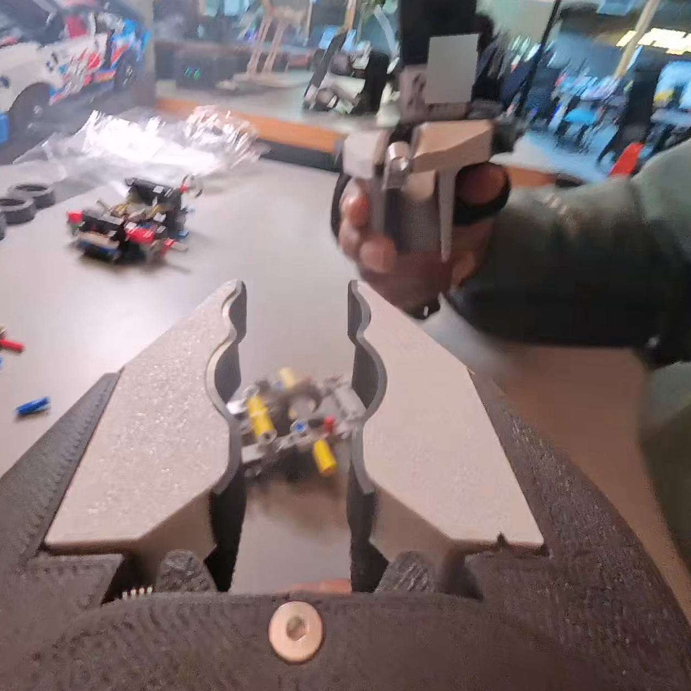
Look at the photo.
| camera range gap the spot at pixel [602, 170] over the spot at pixel [632, 332] | 115 in |
| depth to the spot at pixel [483, 150] | 8 in |
| the spot at pixel [505, 94] camera depth | 145 in |
| the spot at pixel [556, 12] → the spot at pixel [108, 173] length | 162 in |
| the spot at pixel [239, 21] to the spot at pixel [602, 170] dist | 122 in |
